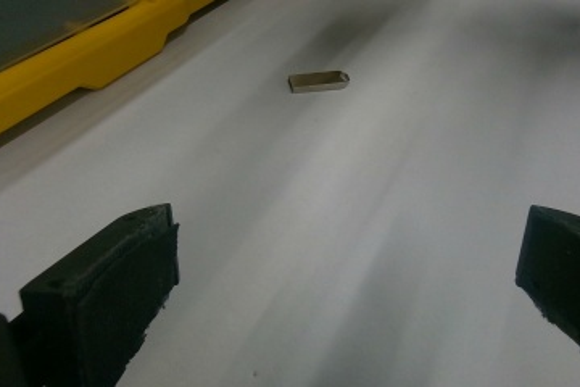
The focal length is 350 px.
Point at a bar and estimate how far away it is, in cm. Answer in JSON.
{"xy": [318, 83], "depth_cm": 21.9}
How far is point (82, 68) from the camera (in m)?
0.184
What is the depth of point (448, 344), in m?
0.141
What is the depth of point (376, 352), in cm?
13.7
